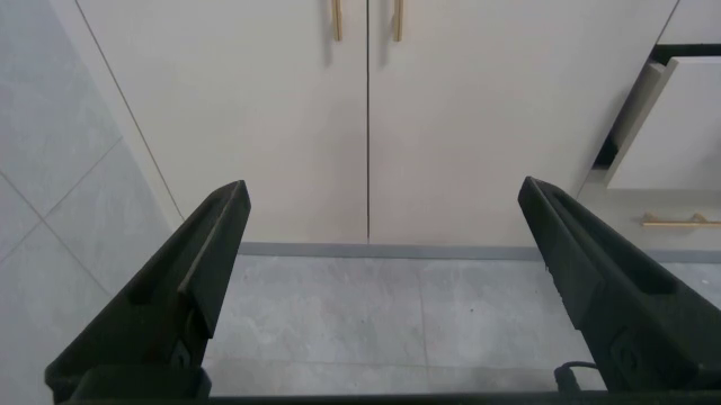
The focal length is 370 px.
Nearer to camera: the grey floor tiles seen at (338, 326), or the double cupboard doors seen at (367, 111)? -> the double cupboard doors
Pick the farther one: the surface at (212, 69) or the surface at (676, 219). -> the surface at (676, 219)
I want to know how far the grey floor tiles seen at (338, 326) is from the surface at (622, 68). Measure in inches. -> approximately 29.4 inches
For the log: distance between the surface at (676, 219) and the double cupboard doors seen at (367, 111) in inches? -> approximately 28.5 inches
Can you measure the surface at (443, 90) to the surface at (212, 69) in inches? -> approximately 14.9 inches
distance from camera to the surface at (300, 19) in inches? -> approximately 21.3 inches
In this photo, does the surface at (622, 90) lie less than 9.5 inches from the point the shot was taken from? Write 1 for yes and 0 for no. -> 0
